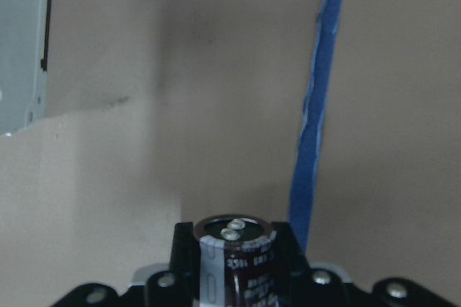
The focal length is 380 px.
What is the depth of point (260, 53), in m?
0.166
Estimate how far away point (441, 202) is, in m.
0.173
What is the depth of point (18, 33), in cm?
13.6
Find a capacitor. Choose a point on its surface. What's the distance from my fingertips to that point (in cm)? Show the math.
Where the fingertips would meet: pixel (230, 246), depth ≈ 16.0 cm
Capacitor: pixel (235, 240), depth ≈ 13.9 cm
Ahead = object depth - fingertip depth = 13.9 - 16.0 = -2.1 cm
Right of the fingertips ≈ 0.0 cm
Down from the fingertips ≈ -1.0 cm
Total distance = √(ahead² + right² + down²) = √((-2.1)² + 0.0² + (-1.0)²) = 2.3 cm
